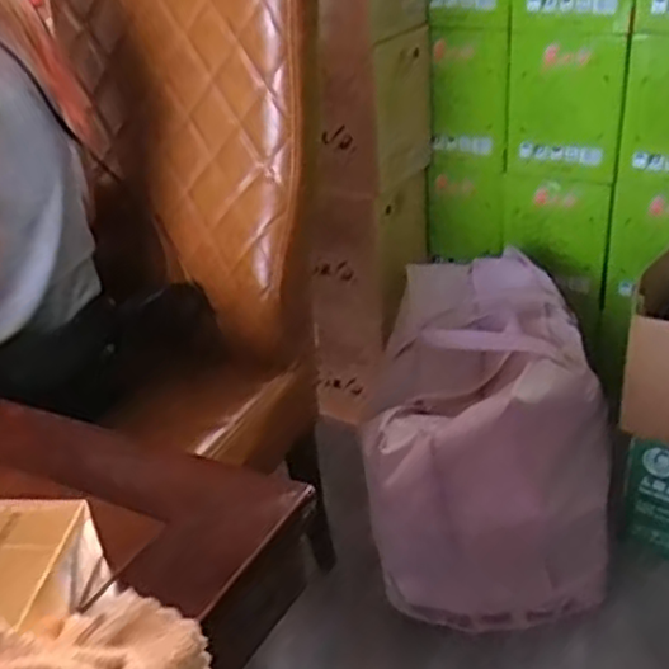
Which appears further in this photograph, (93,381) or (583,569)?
(583,569)

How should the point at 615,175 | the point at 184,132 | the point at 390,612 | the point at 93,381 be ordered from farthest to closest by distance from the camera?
1. the point at 615,175
2. the point at 390,612
3. the point at 184,132
4. the point at 93,381

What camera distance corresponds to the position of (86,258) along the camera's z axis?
3.607 ft

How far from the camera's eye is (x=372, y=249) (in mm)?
1698

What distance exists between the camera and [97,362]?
1.090 metres

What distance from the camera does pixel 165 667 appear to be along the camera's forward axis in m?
0.461

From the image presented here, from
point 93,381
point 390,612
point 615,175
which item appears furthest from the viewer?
point 615,175

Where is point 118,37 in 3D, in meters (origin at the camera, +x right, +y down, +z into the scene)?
(-0.291, -0.401, 1.213)

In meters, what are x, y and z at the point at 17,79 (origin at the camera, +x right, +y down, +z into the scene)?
(-0.347, -0.279, 0.983)

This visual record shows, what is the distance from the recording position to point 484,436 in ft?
3.738

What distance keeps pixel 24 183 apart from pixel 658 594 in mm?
1186

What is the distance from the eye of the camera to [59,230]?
3.379ft

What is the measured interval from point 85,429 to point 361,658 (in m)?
0.966

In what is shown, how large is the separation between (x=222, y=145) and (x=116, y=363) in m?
0.323

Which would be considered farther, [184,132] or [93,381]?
[184,132]

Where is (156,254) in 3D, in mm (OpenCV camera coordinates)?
(-241, -108, 1197)

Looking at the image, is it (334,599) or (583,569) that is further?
(334,599)

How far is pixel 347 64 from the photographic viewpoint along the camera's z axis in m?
1.537

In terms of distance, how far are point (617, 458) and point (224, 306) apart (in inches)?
28.56

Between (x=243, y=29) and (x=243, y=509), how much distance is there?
750 millimetres

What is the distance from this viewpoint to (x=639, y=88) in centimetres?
152.4

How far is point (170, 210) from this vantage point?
1239 millimetres

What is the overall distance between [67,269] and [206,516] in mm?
587
